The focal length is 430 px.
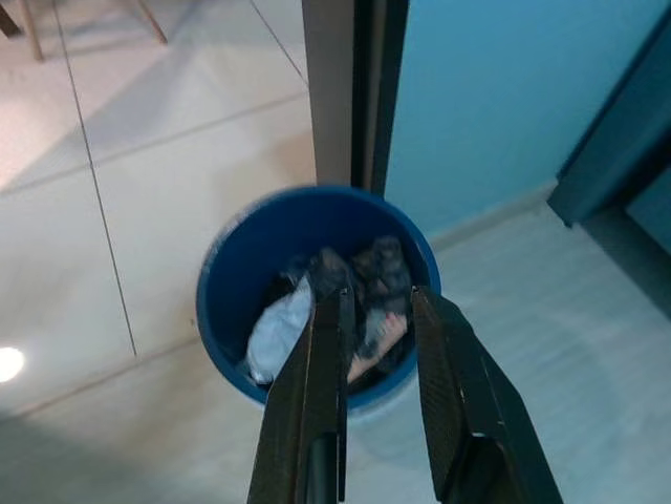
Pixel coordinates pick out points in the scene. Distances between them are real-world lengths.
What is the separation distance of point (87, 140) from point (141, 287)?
43.8 cm

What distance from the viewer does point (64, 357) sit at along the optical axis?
777 mm

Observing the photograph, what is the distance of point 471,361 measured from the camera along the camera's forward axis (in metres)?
0.078

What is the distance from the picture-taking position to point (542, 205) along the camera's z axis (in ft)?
3.008

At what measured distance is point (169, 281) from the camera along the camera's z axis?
2.774 feet

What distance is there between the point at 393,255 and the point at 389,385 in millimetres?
179

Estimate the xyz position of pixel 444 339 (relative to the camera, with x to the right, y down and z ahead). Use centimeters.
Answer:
(2.1, 1.8, 8.4)

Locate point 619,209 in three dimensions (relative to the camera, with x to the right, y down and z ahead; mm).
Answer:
(594, -84, 898)

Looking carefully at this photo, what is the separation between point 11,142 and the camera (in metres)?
1.019

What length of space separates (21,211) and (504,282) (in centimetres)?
103.0

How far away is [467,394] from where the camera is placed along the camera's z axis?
0.071 meters

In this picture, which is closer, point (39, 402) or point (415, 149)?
point (415, 149)

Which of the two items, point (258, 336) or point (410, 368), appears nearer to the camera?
point (410, 368)

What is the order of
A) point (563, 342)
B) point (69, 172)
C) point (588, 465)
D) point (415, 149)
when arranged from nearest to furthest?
1. point (415, 149)
2. point (588, 465)
3. point (563, 342)
4. point (69, 172)

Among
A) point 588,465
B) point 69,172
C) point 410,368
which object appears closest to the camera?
point 410,368

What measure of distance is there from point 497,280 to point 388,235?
36.1cm

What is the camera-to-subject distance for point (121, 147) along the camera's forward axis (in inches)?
39.76

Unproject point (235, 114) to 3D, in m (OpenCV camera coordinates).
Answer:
(-0.253, -0.333, 1.059)

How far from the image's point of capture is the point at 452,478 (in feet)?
0.238

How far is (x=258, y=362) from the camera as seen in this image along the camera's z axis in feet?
1.868

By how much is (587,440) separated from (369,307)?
436 mm

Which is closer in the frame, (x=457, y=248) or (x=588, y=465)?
(x=588, y=465)

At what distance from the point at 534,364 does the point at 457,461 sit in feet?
2.572
